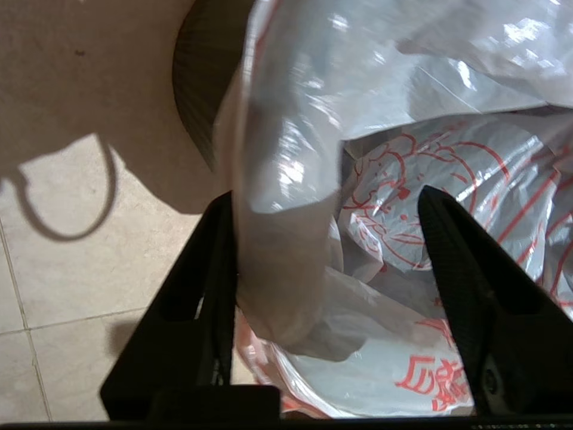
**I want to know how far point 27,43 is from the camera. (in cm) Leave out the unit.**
28.7

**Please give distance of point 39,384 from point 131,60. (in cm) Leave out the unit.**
34.0

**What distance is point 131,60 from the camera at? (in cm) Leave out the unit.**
31.9

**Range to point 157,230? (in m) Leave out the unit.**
0.389

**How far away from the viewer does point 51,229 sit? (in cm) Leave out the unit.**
34.8

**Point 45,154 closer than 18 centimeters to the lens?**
no

